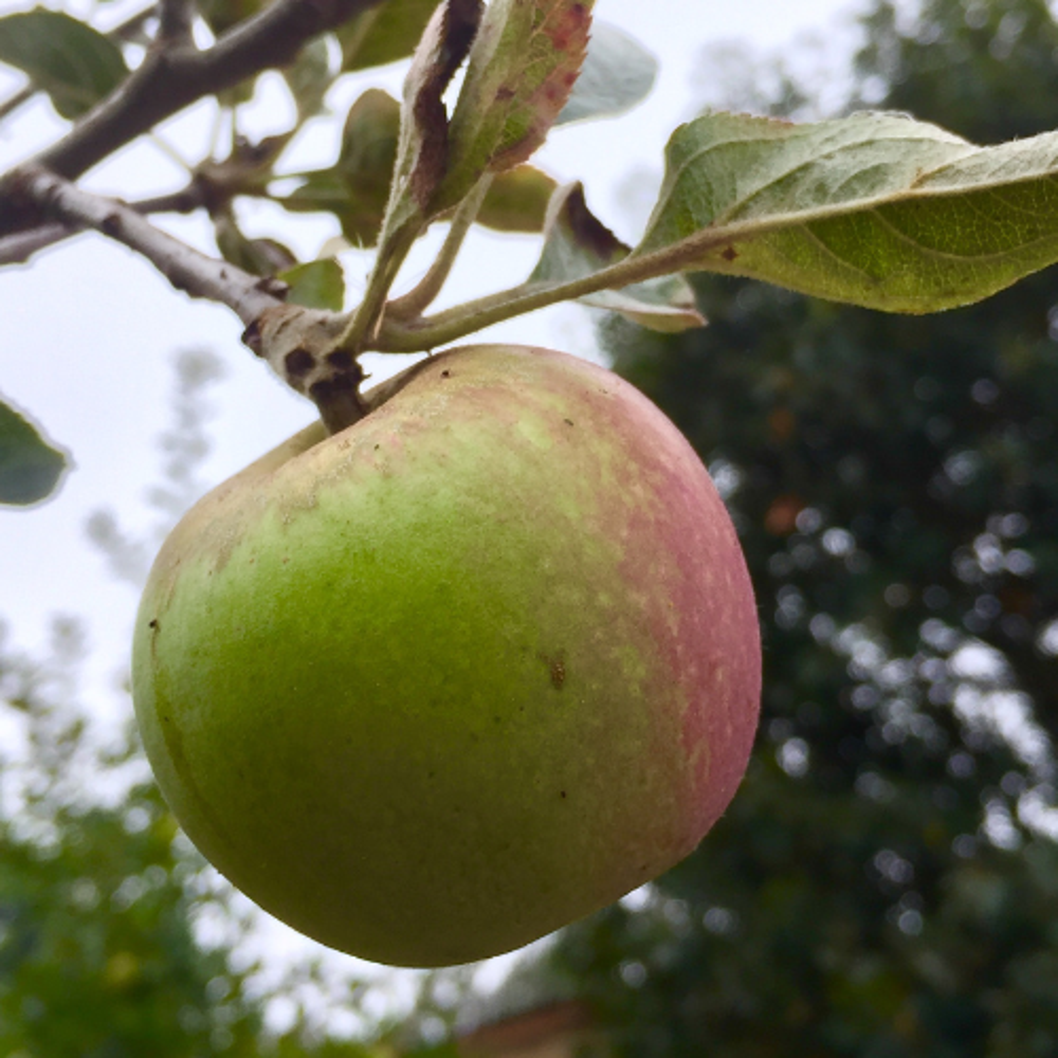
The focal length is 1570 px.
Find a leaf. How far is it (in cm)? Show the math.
Pixel: (599, 252)
Opposite edges: (549, 223), (688, 329)
Apparent size = √((688 − 549)² + (329 − 223)²) = 175 px
Real size ≈ 2.3 cm
Distance = focal length × real size ÷ apparent size = 1570 × 2.3 ÷ 175 = 20.6 cm
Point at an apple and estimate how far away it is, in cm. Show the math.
Pixel: (455, 663)
Opposite edges: (189, 832), (714, 489)
Apparent size = √((714 − 189)² + (832 − 489)²) = 627 px
Real size ≈ 7.0 cm
Distance = focal length × real size ÷ apparent size = 1570 × 7.0 ÷ 627 = 17.5 cm
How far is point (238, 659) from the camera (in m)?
0.17
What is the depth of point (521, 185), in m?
0.24
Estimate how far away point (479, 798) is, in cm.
17.0
